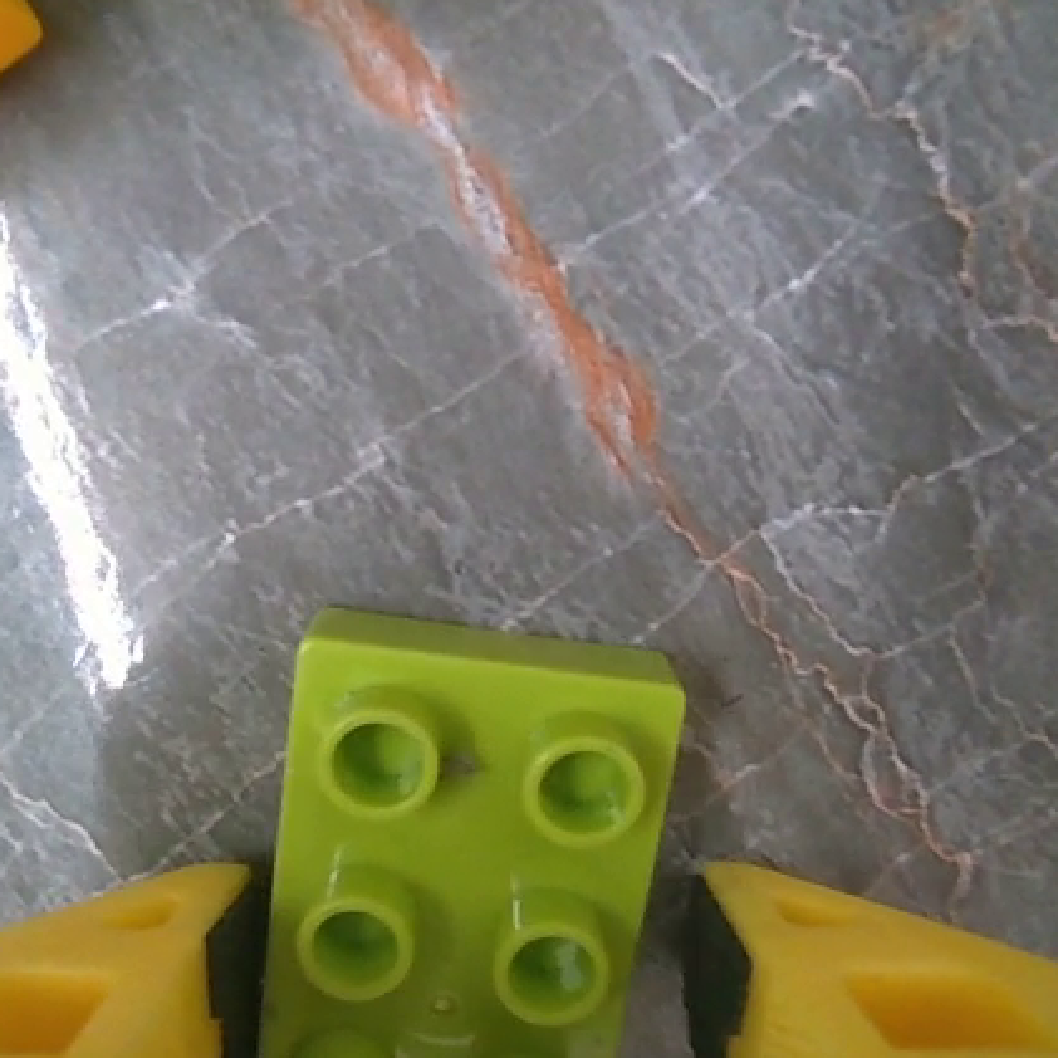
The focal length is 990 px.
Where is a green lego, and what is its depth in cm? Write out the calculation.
Location: (481, 828)
Opposite edges: (274, 874), (643, 925)
Apparent span = √((643 − 274)² + (925 − 874)²) = 373 px
True span ≈ 3.2 cm
Depth = focal length × true span ÷ apparent span = 990 × 3.2 ÷ 373 = 8.5 cm
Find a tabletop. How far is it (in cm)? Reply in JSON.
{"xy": [868, 325], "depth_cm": 8.2}
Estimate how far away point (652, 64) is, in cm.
7.8
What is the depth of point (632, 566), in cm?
8.6
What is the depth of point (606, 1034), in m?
0.09
